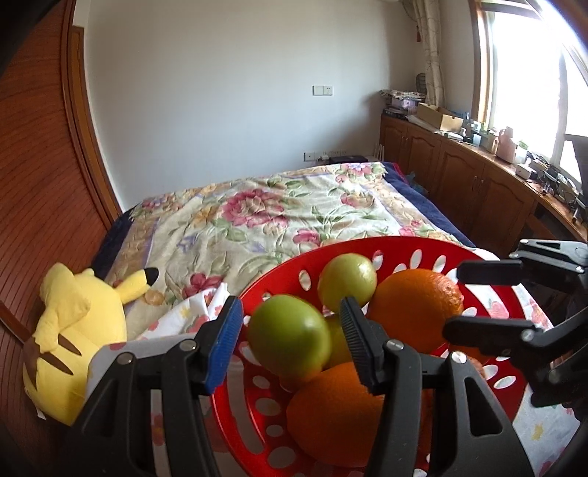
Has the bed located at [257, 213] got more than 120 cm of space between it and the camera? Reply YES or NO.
NO
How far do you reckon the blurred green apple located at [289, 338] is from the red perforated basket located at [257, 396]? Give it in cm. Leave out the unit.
5.9
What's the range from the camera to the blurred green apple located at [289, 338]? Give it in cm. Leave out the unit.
11.3
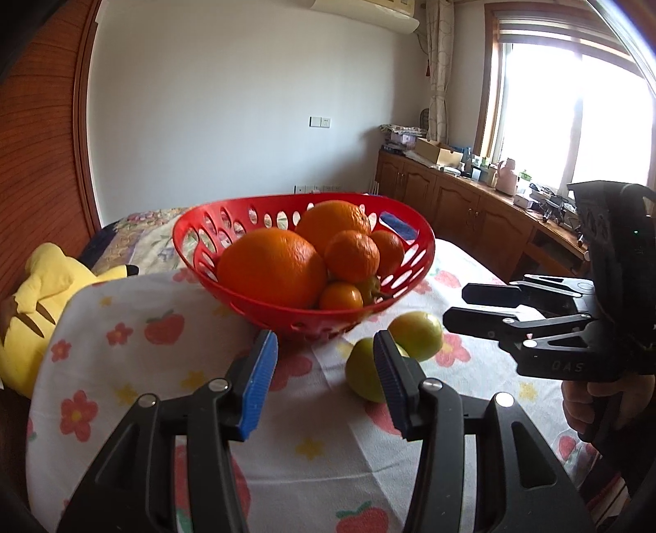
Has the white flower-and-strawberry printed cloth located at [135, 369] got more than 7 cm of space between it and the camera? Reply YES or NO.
YES
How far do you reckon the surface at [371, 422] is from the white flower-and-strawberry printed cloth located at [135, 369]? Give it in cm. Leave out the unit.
21.5
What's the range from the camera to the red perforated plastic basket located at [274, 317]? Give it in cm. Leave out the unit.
15.4
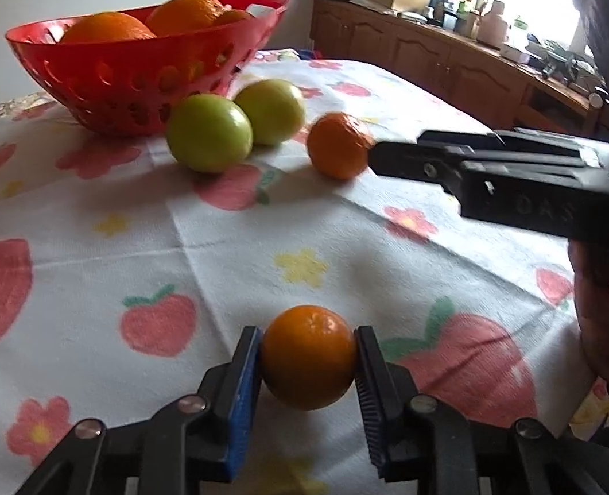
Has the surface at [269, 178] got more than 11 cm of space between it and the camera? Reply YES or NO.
YES
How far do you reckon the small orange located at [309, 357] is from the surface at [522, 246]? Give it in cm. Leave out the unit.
18.4
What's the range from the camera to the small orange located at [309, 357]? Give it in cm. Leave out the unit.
10.0
